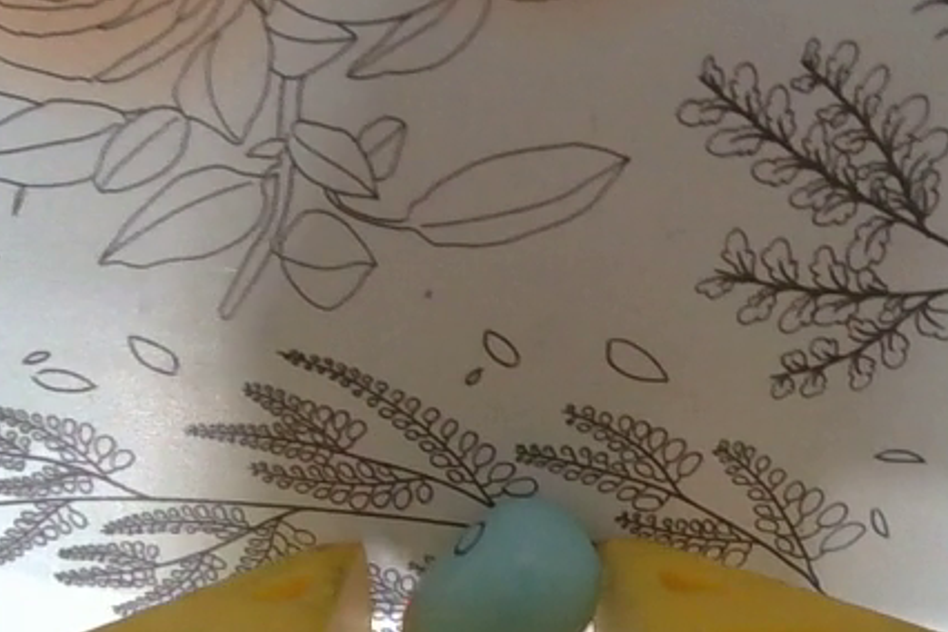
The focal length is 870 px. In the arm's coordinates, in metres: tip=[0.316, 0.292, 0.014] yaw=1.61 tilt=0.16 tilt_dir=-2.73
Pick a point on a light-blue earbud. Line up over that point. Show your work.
Light-blue earbud: pixel (504, 597)
Where the gripper would land: (482, 579)
Gap right in the image ≈ 0.002 m
Gap up in the image ≈ 0.005 m (as if seen from straight overhead; perspective puts the point's pixel below the landing spot)
Image right, in the arm's axes = (cos(yaw), sin(yaw)) = (cos(1.61), sin(1.61)) = (-0.039, 0.999)
Image up, in the arm's axes = (-sin(yaw), cos(yaw)) = (-0.999, -0.039)
Move = gap right × image right + gap up × image up = 0.002 × (-0.039, 0.999) + 0.005 × (-0.999, -0.039) = (-0.005, 0.002) m
Target = tip + move = (0.316, 0.292) + (-0.005, 0.002) = (0.311, 0.294) m
Distance to move = √((-0.005)² + 0.002²) = 0.005 m
Already lined up (within 0.02 m)? 0.005 < 0.02, so yes
